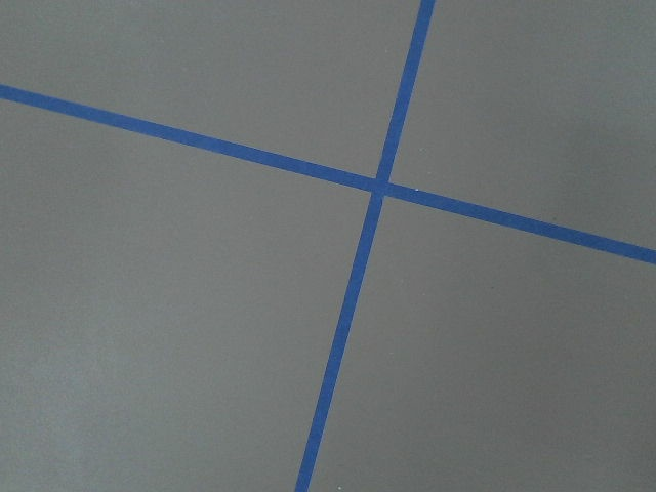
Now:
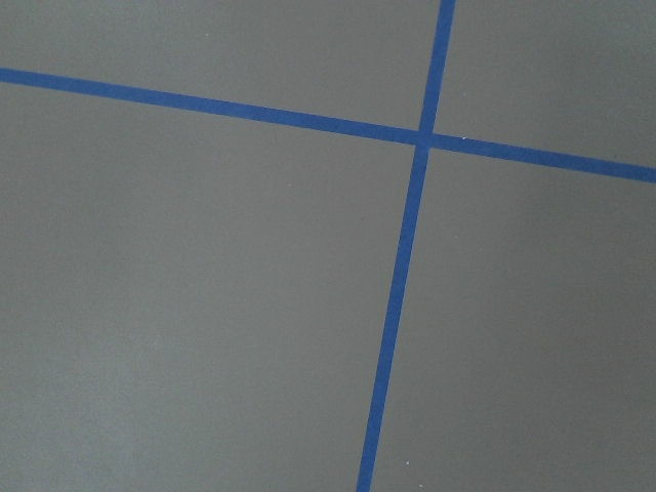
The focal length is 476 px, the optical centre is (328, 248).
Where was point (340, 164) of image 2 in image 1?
[300, 203]
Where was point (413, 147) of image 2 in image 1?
[369, 193]
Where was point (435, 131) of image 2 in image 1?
[390, 181]
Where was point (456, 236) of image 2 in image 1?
[402, 279]
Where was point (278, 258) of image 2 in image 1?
[234, 285]
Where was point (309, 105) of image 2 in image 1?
[275, 145]
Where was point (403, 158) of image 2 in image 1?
[359, 202]
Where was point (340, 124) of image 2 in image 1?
[303, 166]
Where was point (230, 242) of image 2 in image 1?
[190, 266]
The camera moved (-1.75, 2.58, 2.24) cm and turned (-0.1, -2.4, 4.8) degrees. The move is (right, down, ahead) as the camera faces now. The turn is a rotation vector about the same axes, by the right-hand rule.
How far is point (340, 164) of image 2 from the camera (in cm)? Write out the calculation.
Same point in image 1: (300, 203)
Lens distortion: small
With the camera's turn undone = (300, 203) rotated by (0.1, 2.4, -4.8) degrees = (316, 204)
Parallax in y = 204 - 164 = 40 px
Pixels from centre = 204 - 248 = -44 px
Depth = (focal length * move down - pixels from centre * move ahead) / parallax = (476 * 2.58 - (-44) * 2.24) / 40 = (1228.08 - (-98.56)) / 40 = 1326.64 / 40 = 33.2 cm
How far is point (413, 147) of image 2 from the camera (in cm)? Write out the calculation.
Same point in image 1: (369, 193)
Lens distortion: small
With the camera's turn undone = (369, 193) rotated by (0.1, 2.4, -4.8) degrees = (384, 188)
Parallax in y = 188 - 147 = 41 px
Pixels from centre = 188 - 248 = -60 px
Depth = (focal length * move down - pixels from centre * move ahead) / parallax = (476 * 2.58 - (-60) * 2.24) / 41 = (1228.08 - (-134.4)) / 41 = 1362.48 / 41 = 33.2 cm
